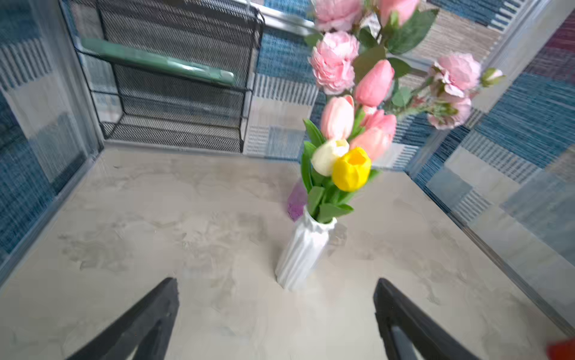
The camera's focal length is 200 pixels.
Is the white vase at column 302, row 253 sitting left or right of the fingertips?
right
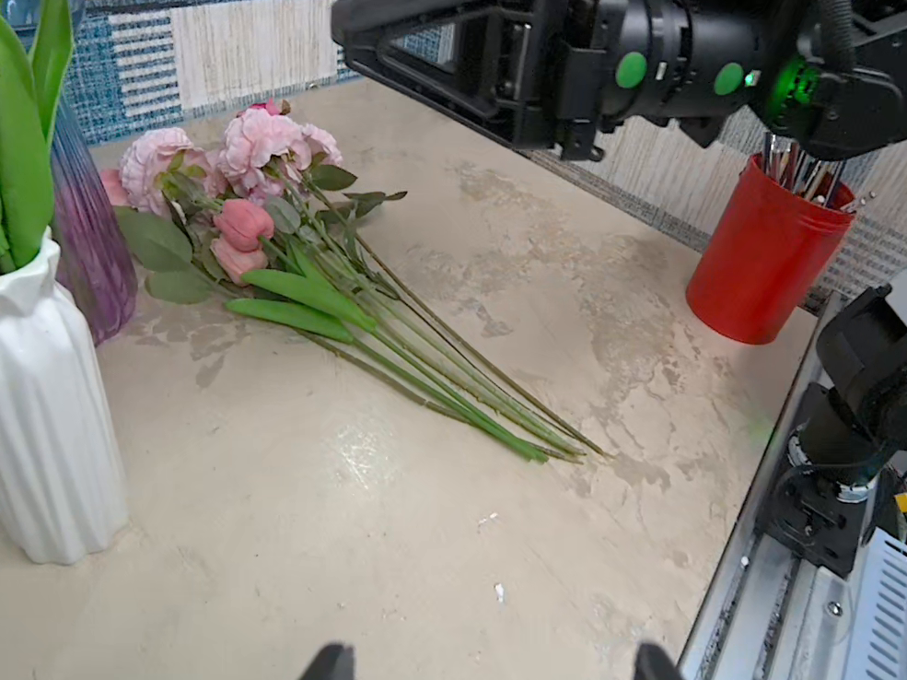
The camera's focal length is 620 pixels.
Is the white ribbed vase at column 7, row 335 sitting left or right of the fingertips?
left
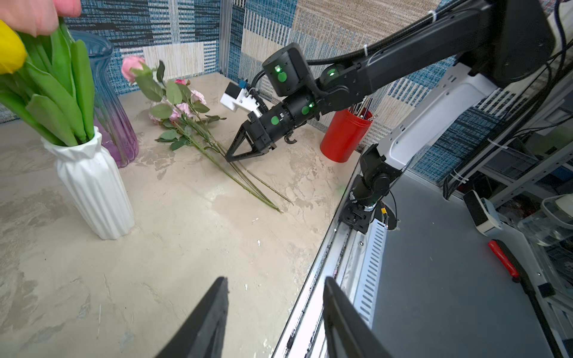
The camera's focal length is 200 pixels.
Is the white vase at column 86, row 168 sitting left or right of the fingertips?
left
